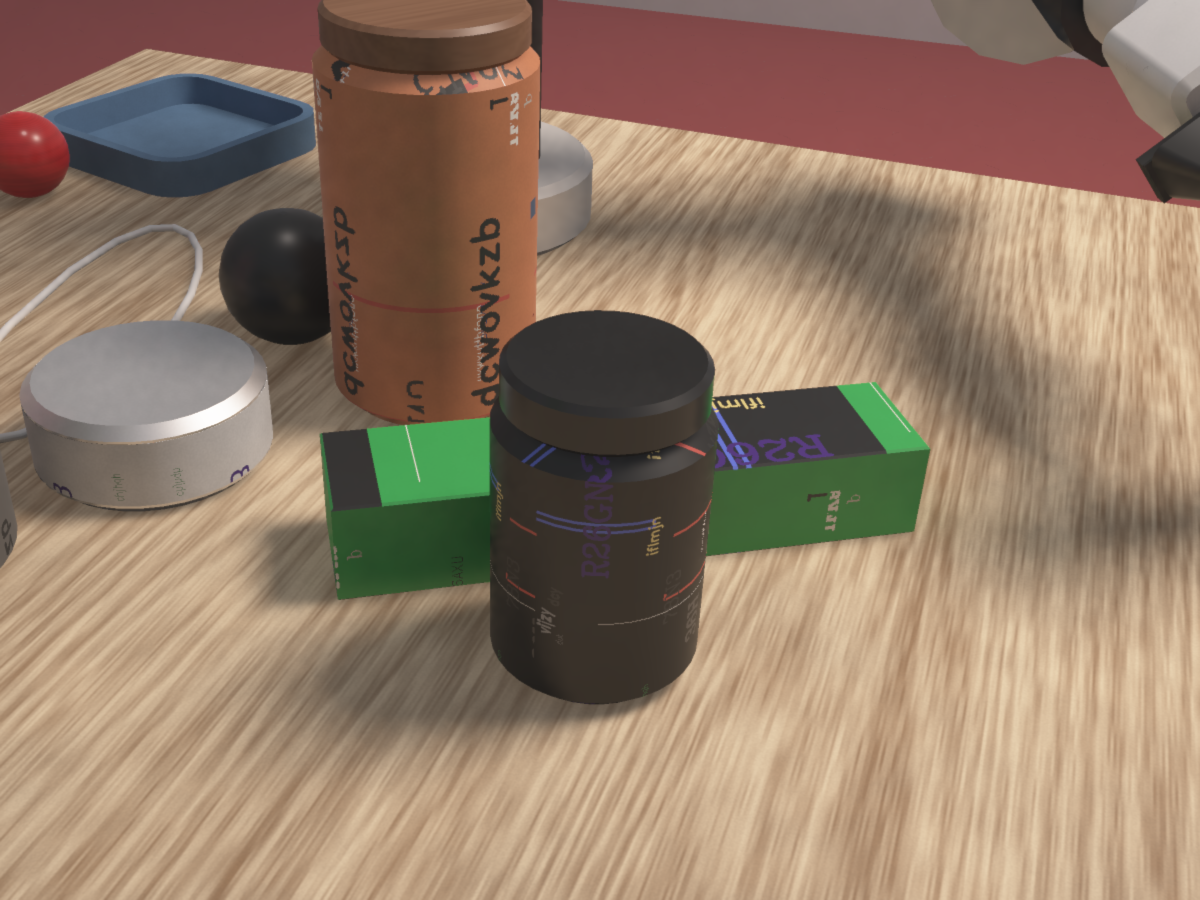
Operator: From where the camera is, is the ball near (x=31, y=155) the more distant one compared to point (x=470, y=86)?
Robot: Yes.
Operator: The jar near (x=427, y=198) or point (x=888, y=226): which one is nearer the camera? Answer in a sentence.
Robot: That would be the jar near (x=427, y=198).
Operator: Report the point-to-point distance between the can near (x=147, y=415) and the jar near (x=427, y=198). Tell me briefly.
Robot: Looks like 0.121 metres.
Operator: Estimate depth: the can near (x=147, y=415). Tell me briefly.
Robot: Looks like 0.472 metres.
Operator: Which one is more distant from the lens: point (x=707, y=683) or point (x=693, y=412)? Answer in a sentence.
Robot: Point (x=707, y=683) lies farther out.
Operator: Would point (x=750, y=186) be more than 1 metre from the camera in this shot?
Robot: No.
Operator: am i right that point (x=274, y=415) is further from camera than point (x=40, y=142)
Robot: No.
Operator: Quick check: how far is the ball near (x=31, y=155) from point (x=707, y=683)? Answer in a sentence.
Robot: That's roughly 0.462 metres.
